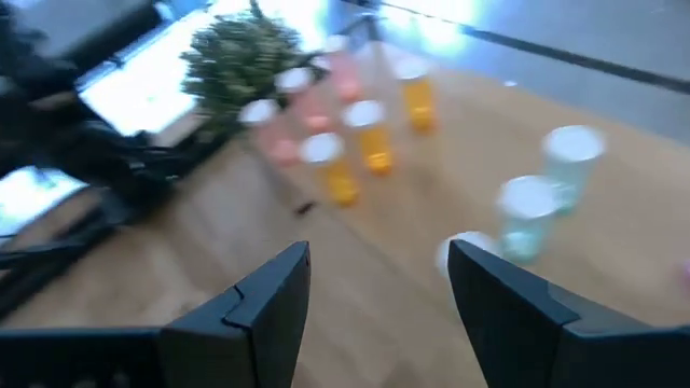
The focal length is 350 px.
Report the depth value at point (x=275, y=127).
30.3 cm from the camera.
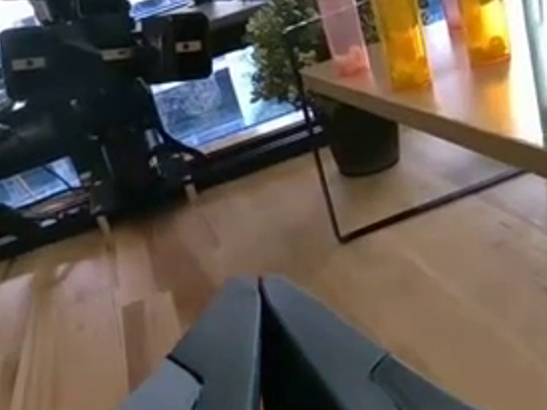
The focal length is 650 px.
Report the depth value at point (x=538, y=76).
24.6 cm from the camera.
